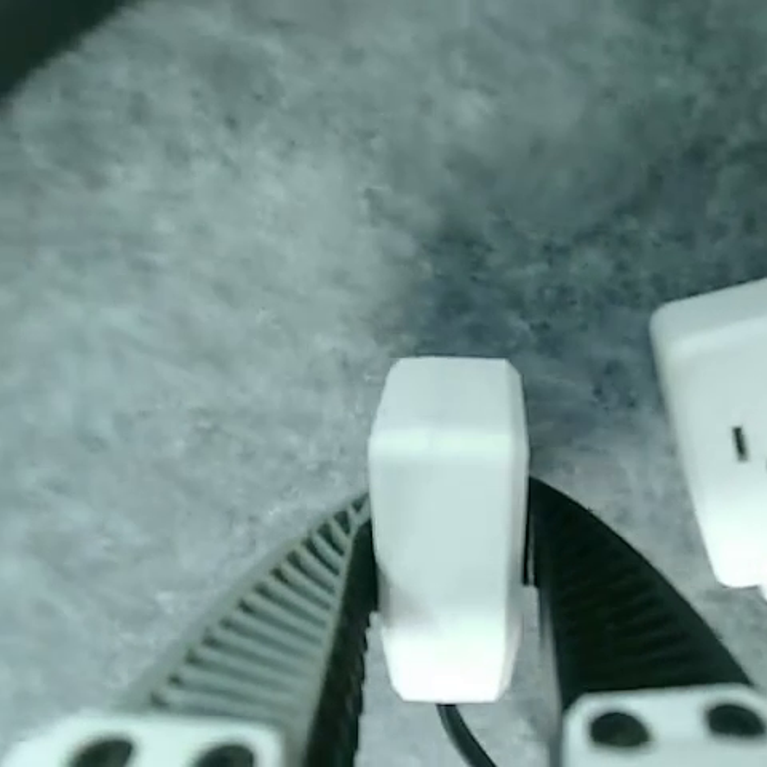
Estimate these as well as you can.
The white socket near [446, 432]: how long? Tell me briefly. Looks like 5.7 cm.
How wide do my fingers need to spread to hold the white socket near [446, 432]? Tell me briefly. Roughly 2.3 cm.
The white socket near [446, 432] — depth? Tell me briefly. About 10.2 cm from the camera.
